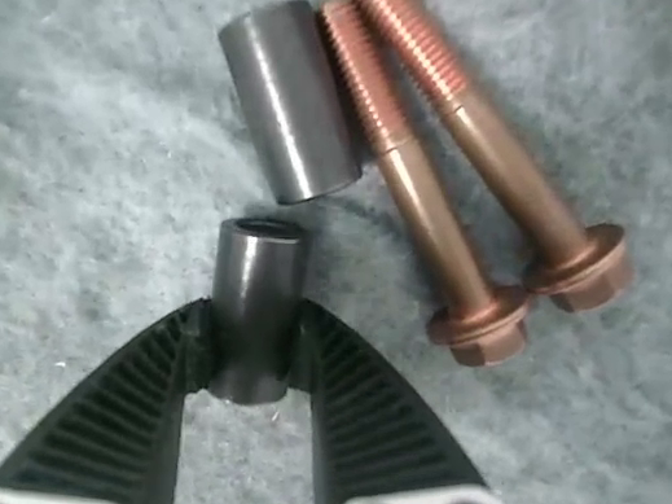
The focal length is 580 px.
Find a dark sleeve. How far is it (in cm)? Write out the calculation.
Pixel: (259, 284)
Edges: (243, 403), (267, 218)
Apparent size = sqrt((267 - 243)**2 + (403 - 218)**2) = 187 px
Real size ~ 3.8 cm
Depth = focal length * real size / apparent size = 580 * 3.8 / 187 = 11.8 cm
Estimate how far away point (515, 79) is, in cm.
11.4
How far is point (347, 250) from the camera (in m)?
0.123
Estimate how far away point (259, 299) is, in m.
0.112
